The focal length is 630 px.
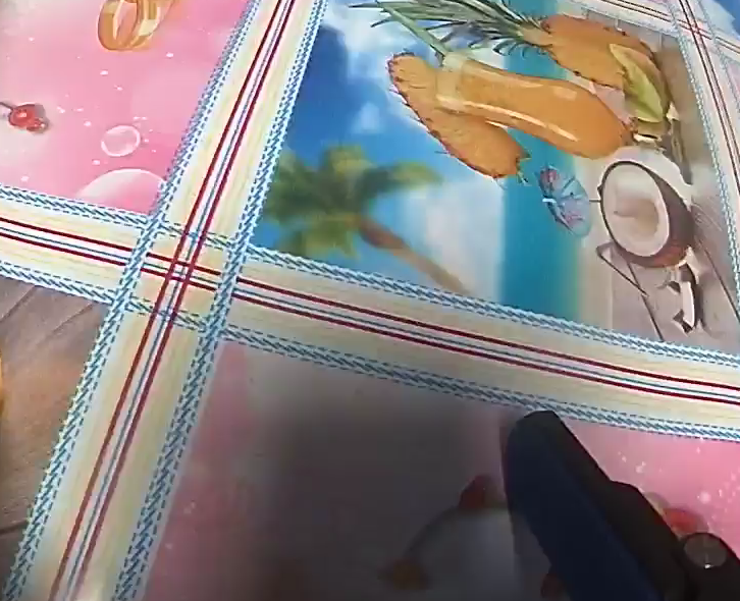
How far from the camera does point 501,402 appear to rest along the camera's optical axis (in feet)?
0.42

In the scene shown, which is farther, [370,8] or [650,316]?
[370,8]

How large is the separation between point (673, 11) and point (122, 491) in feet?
0.81

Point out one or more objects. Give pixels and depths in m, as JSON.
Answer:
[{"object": "patterned tablecloth", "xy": [452, 159], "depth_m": 0.155}]

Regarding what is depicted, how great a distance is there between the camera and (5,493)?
0.10m

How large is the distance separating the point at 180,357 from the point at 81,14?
0.382ft

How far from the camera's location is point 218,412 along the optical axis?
11.6cm

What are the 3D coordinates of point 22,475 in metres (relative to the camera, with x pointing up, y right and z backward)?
(-0.035, -0.064, -0.102)

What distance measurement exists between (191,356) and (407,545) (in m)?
0.06

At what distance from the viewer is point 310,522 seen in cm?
11.0

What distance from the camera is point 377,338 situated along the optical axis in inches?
5.08

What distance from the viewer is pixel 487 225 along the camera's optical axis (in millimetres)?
147

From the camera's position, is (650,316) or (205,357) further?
(650,316)

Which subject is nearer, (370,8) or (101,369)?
(101,369)

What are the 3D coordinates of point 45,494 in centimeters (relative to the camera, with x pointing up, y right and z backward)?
(-3.8, -5.8, -10.2)

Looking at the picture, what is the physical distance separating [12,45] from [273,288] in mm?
111

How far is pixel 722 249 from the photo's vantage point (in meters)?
0.16

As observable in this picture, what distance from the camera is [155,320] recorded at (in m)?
0.12
